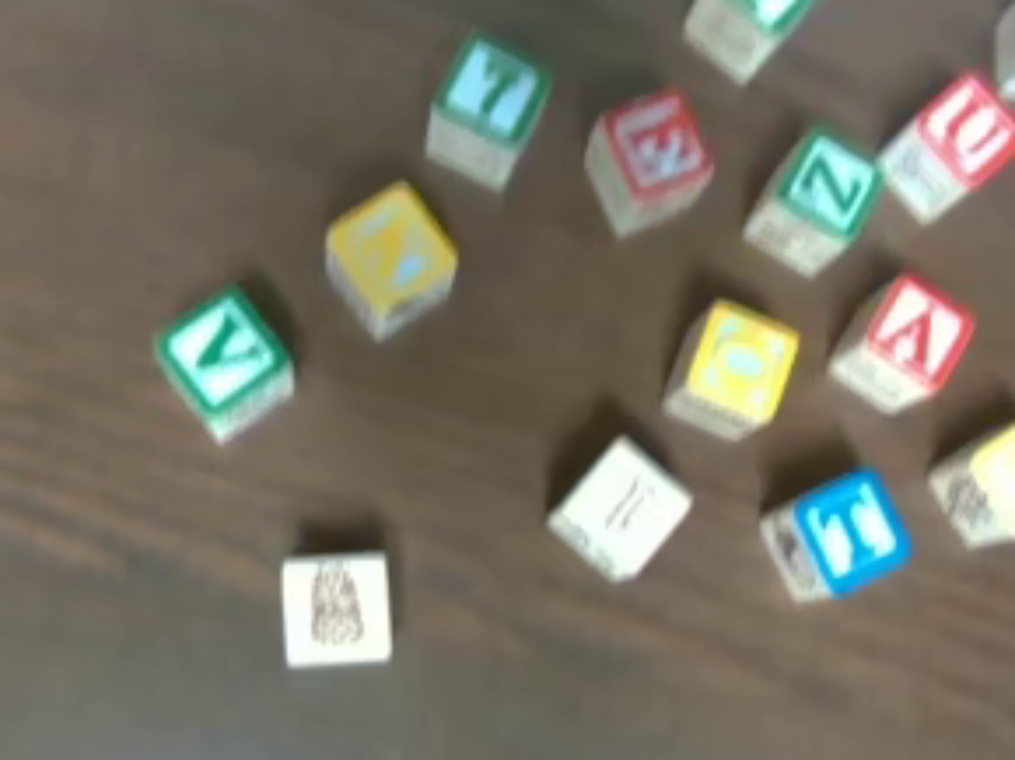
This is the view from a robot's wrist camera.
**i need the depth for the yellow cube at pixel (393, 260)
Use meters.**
Seen from the camera, the yellow cube at pixel (393, 260) lies at a depth of 0.346 m.

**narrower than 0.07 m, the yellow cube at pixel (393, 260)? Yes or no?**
yes

